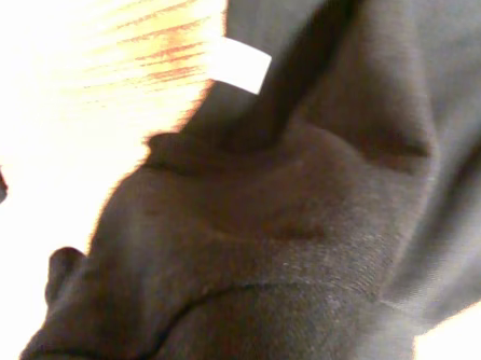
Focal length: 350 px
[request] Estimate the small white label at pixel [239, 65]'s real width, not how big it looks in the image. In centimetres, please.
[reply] 4 cm
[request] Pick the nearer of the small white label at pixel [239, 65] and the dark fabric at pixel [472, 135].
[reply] the small white label
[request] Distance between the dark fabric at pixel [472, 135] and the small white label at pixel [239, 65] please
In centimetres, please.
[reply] 19 cm
